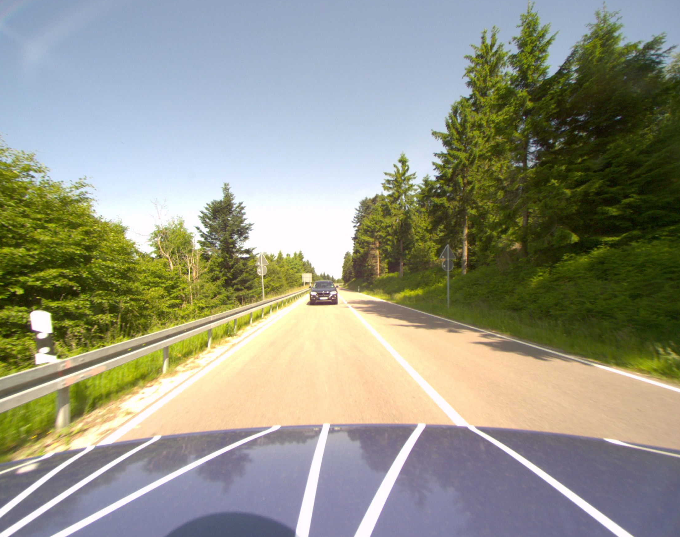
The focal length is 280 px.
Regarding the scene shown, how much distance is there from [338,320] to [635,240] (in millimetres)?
12403

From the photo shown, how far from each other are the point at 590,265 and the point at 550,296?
181 cm

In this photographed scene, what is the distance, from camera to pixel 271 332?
9507 mm

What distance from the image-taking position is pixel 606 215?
12229mm

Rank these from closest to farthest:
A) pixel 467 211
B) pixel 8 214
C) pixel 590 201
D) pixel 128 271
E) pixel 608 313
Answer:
pixel 8 214 → pixel 608 313 → pixel 128 271 → pixel 590 201 → pixel 467 211

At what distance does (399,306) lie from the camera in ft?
65.1

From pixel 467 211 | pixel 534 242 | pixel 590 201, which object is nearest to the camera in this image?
pixel 590 201

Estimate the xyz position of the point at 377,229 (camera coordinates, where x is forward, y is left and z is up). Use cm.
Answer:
(5082, -636, 669)

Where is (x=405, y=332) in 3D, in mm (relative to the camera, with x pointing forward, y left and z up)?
(9146, -2098, -2084)

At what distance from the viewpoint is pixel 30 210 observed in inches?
255

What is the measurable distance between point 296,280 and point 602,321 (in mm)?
62868

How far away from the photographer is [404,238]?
40125 millimetres

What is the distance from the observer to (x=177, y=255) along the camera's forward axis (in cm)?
2136

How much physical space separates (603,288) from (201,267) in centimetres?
2660

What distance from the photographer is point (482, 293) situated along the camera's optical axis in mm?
15270

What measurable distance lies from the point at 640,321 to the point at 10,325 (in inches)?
575

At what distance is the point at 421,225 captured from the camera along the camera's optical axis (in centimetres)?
4330

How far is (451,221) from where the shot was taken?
89.1 feet

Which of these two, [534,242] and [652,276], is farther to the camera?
[534,242]

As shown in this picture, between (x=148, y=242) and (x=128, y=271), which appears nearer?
(x=128, y=271)

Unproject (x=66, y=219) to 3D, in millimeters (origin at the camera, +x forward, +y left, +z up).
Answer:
(7715, 7814, 1395)

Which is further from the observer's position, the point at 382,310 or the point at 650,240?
the point at 382,310

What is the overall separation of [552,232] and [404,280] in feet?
78.6
